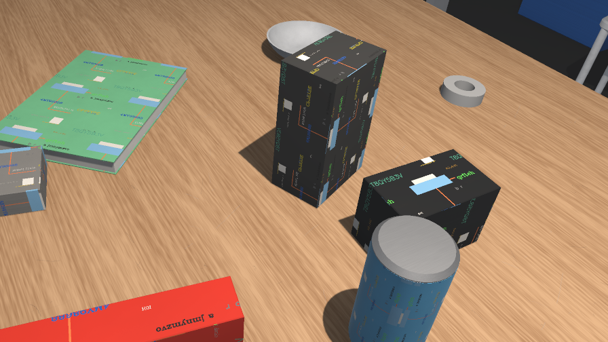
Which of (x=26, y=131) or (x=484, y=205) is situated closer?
(x=484, y=205)

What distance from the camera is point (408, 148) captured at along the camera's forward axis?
68.3 cm

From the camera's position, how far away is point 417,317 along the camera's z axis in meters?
0.382

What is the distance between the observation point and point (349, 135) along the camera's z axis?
0.559 m

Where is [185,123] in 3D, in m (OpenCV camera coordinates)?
(-0.157, -0.063, 0.677)

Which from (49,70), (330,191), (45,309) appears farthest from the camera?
(49,70)

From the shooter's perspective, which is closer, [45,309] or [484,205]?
[45,309]

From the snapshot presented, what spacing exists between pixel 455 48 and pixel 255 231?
59.9 centimetres

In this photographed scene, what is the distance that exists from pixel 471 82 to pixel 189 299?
1.905ft

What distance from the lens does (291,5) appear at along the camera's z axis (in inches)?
40.37

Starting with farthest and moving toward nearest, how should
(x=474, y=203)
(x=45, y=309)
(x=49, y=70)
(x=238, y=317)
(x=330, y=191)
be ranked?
(x=49, y=70) > (x=330, y=191) > (x=474, y=203) > (x=45, y=309) > (x=238, y=317)

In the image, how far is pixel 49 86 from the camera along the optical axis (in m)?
0.679

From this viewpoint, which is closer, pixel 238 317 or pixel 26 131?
pixel 238 317

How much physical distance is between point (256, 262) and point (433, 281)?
0.203 metres

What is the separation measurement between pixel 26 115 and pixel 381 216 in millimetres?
450

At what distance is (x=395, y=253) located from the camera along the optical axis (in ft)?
1.208

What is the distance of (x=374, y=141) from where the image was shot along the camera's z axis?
687 mm

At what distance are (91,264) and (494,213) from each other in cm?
44.0

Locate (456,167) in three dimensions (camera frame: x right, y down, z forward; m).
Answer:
(0.157, -0.004, 0.527)

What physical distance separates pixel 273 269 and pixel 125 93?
344mm

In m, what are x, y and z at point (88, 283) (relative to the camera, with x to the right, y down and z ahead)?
(-0.197, 0.103, 0.467)

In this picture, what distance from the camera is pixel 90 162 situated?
1.913ft

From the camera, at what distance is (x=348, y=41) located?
546mm
